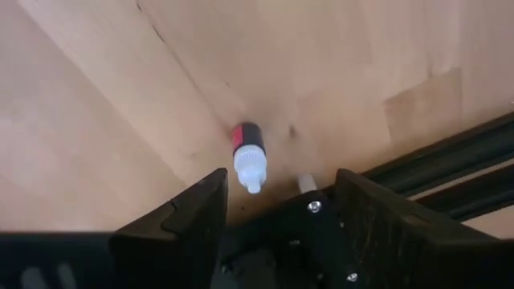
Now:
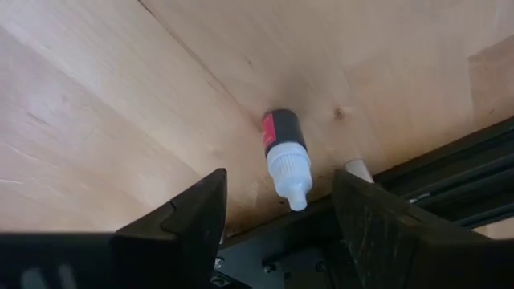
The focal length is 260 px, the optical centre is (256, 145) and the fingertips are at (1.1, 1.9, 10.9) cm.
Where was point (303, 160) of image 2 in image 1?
[262, 161]
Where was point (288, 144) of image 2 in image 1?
[252, 147]
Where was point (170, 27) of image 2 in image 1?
[173, 50]
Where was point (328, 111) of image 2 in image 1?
[285, 129]
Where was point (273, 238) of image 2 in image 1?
[232, 239]
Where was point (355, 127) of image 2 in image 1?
[304, 145]
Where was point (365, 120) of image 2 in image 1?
[311, 140]
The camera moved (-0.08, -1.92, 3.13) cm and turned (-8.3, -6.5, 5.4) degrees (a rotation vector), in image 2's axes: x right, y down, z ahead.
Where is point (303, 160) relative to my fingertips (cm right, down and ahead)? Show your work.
Match in image 1: (262, 161)
Lens distortion: small
Without the rotation = (262, 161) rotated by (8.3, 6.5, -5.4) degrees = (291, 121)
Parallax in y = 121 - 160 = -39 px
Pixels from centre = 121 - 145 = -24 px
Depth = (focal length * move down - pixels from centre * move ahead) / parallax = (260 * (-1.92) - (-24) * 3.13) / (-39) = (-499.2 - (-75.12)) / (-39) = -424.08 / (-39) = 10.9 cm
Right of the camera = (x - centre x) * depth / focal length = (303 - 256) * 10.9 / 260 = 2.0 cm
Down from the camera = (y - centre y) * depth / focal length = (160 - 145) * 10.9 / 260 = 0.6 cm
Offset = (right, down, depth) - fingertips = (2.0, 0.6, 10.9) - (1.1, 1.9, 10.9) = (0.9, -1.3, 0.0) cm
If I closed now, would that point be between the fingertips? maybe
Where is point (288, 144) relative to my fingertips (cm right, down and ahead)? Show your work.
Match in image 1: (252, 147)
Lens distortion: small
Without the rotation = (252, 147) rotated by (8.3, 6.5, -5.4) degrees = (280, 108)
Parallax in y = 108 - 144 = -36 px
Pixels from centre = 108 - 145 = -37 px
Depth = (focal length * move down - pixels from centre * move ahead) / parallax = (260 * (-1.92) - (-37) * 3.13) / (-36) = (-499.2 - (-115.81)) / (-36) = -383.39 / (-36) = 10.6 cm
Right of the camera = (x - centre x) * depth / focal length = (288 - 256) * 10.6 / 260 = 1.3 cm
Down from the camera = (y - centre y) * depth / focal length = (144 - 145) * 10.6 / 260 = 0.0 cm
Offset = (right, down, depth) - fingertips = (1.3, 0.0, 10.6) - (1.1, 1.9, 10.9) = (0.2, -1.9, -0.3) cm
If I closed now, would that point be between the fingertips? no
